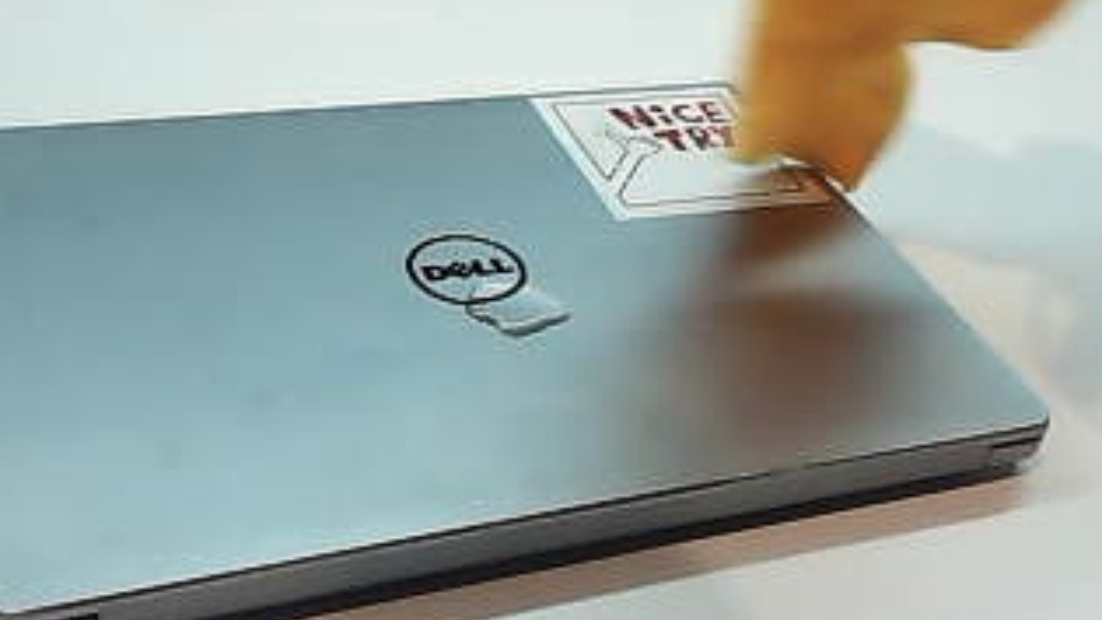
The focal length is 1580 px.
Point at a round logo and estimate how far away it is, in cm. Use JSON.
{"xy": [463, 271], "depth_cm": 52.7}
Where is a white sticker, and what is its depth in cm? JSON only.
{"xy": [652, 152], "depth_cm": 61.4}
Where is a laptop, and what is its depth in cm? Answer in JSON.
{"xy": [285, 362], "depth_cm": 47.2}
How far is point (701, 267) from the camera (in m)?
0.55
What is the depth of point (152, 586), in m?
0.39
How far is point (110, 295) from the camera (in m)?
0.49
